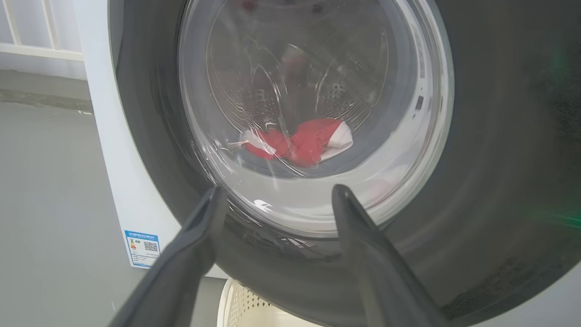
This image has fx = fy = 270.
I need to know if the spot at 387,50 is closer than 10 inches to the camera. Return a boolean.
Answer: False
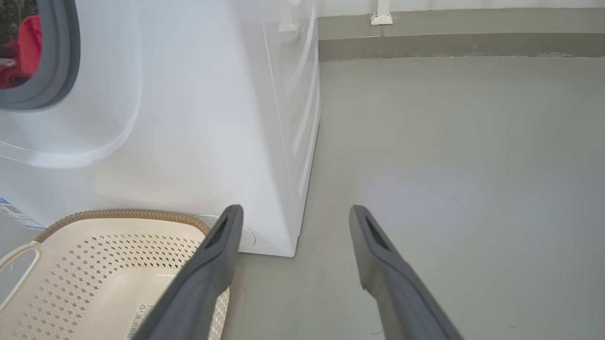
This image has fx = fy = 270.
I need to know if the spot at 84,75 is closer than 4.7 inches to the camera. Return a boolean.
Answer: False
